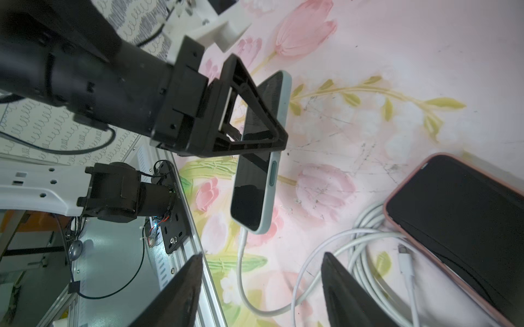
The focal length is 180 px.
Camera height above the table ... 9 in
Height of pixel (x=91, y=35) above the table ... 9 in
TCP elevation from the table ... 6 in
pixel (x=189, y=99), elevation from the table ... 7 in
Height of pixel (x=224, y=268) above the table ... 0 in
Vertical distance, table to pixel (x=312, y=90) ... 0 in
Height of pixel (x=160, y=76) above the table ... 7 in
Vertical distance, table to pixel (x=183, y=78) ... 7 in
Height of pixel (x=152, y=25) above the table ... 4 in
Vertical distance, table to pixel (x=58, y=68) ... 9 in
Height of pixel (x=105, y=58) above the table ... 9 in
